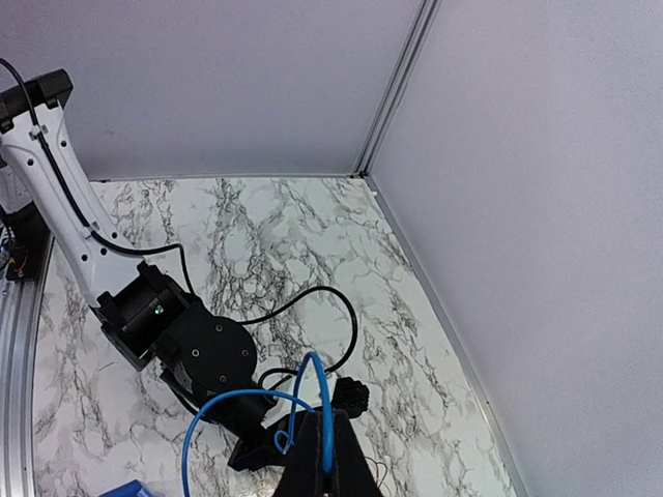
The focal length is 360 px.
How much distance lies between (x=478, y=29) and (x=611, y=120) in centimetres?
31.4

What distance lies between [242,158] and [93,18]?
46.7 centimetres

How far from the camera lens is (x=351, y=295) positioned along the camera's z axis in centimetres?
64.0

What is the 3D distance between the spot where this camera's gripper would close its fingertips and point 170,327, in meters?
0.177

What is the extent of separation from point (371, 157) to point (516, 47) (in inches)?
19.56

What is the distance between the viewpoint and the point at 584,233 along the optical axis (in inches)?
15.71

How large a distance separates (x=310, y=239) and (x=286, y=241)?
0.161 ft

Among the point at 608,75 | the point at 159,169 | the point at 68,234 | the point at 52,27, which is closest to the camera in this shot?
the point at 68,234

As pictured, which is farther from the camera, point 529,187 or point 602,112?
point 529,187

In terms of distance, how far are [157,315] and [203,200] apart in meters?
0.450

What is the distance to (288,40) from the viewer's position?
2.068 ft

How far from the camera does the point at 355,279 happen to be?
0.668 m

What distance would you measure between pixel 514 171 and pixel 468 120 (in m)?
0.142

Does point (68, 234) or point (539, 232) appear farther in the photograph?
point (539, 232)

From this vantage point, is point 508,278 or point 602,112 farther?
point 508,278

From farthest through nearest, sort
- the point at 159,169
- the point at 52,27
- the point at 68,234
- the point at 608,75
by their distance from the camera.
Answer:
the point at 159,169
the point at 52,27
the point at 608,75
the point at 68,234

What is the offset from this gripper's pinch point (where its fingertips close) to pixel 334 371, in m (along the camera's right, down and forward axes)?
(0.016, 0.142, 0.437)

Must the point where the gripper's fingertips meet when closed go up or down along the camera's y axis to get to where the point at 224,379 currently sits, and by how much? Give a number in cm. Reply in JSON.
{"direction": "down", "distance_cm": 4.4}

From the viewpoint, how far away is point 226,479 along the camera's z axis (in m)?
0.382

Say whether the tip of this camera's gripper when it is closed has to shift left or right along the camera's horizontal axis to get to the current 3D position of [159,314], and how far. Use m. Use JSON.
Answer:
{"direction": "left", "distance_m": 0.148}

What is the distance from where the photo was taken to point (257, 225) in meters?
0.695

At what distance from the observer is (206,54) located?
0.596 m

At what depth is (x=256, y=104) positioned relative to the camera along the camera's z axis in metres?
0.719

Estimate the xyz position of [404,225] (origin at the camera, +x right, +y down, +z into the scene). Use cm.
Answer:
(18.7, -4.7, 80.2)

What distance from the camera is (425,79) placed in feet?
2.265

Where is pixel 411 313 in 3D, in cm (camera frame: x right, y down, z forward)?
(16.7, 12.7, 65.0)

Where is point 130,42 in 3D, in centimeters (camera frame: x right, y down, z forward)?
(-35.7, -37.5, 52.2)
